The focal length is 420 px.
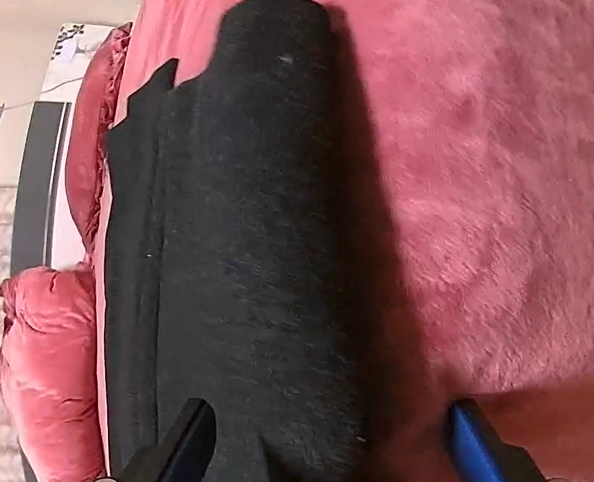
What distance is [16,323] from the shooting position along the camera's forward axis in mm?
1199

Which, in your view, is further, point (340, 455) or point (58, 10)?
point (58, 10)

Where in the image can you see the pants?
(256, 290)

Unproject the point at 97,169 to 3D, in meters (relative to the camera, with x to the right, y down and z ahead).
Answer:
(-0.626, -0.233, 1.220)

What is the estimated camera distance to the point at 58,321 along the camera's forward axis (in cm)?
106.2

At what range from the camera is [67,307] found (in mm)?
1071

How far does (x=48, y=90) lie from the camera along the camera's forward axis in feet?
5.74

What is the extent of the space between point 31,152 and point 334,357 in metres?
2.09

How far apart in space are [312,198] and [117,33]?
134.4 centimetres

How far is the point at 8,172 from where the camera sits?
170.3 centimetres

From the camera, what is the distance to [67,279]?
110.7cm

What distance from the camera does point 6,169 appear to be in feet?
5.58

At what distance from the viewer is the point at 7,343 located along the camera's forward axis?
4.444ft

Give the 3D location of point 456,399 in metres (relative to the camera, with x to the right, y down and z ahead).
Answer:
(0.040, 0.040, 0.097)

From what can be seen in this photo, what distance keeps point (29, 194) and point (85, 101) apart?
0.86 meters

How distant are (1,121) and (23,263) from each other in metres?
0.76
